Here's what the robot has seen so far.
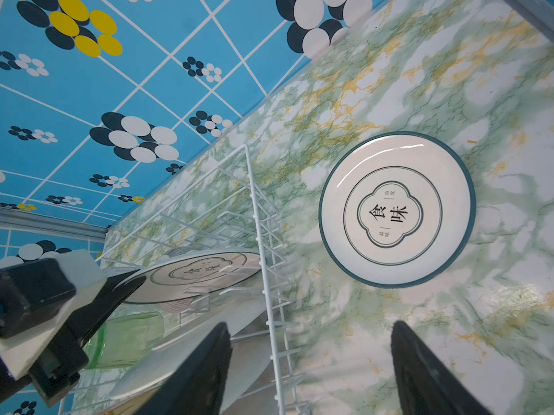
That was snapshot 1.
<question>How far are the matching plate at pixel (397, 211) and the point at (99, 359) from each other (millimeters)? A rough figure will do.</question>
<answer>485 millimeters</answer>
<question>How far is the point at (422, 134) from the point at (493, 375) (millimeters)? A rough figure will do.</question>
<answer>229 millimeters</answer>
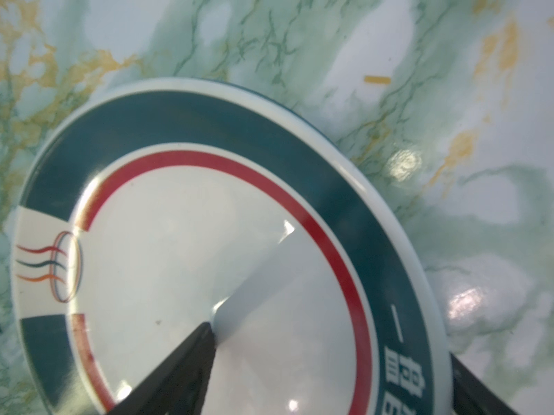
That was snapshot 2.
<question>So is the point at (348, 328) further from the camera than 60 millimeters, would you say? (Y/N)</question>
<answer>Y</answer>
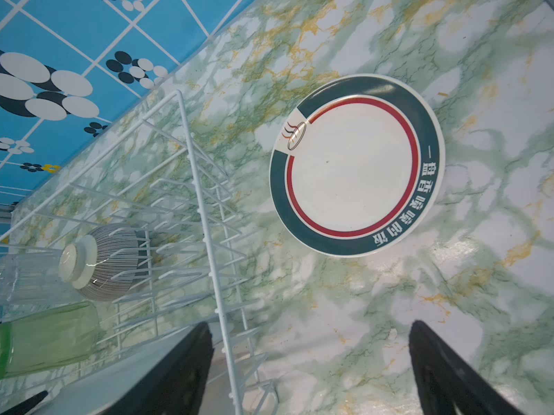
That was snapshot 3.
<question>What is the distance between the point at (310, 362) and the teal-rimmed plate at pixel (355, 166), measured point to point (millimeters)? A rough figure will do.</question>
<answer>203 millimeters</answer>
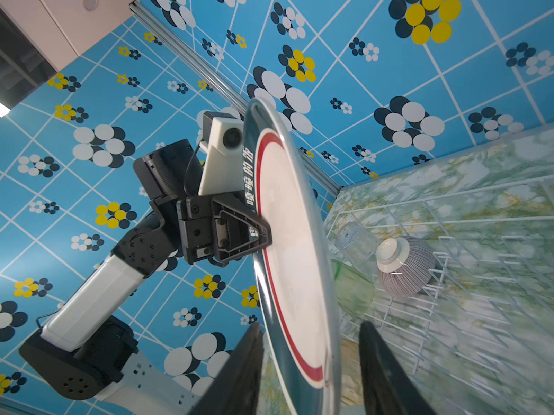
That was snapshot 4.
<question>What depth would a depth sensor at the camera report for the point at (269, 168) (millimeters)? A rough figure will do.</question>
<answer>173 millimeters</answer>
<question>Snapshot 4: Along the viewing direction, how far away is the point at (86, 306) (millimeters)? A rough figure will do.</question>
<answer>375 millimeters</answer>
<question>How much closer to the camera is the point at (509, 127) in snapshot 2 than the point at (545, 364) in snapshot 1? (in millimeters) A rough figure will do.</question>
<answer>92 millimeters</answer>
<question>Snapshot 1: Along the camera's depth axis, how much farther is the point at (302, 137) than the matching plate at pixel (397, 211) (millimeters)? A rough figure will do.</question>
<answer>147 millimeters</answer>
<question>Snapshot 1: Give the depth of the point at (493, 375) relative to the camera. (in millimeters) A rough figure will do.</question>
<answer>179 millimeters</answer>
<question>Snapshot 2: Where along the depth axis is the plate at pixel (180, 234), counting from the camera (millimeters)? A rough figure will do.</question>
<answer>104 millimeters</answer>
